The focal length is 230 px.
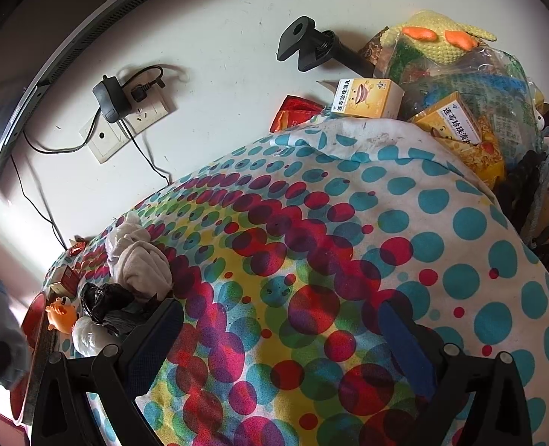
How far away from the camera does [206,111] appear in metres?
0.338

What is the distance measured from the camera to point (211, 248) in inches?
8.59

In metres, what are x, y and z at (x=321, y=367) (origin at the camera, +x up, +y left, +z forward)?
(-0.079, -0.025, 0.107)

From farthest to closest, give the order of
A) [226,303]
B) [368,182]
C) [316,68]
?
[316,68]
[368,182]
[226,303]

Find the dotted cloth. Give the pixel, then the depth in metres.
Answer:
(357, 242), 0.159 metres

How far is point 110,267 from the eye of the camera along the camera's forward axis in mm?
214

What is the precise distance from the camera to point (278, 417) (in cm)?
9.0

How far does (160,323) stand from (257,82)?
36.0cm

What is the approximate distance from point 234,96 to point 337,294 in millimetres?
334

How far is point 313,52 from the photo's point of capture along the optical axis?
0.852 ft

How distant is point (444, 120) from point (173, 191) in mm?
402

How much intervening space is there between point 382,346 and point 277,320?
0.222 feet

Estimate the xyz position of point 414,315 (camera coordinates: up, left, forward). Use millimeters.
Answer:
(-51, -79, 106)

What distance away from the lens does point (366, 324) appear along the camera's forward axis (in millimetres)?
114

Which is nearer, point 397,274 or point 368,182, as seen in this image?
point 397,274

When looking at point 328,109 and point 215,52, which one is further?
point 328,109

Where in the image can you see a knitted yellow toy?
[447,38]

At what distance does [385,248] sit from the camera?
0.476 ft

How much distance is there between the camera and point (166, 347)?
0.083 metres
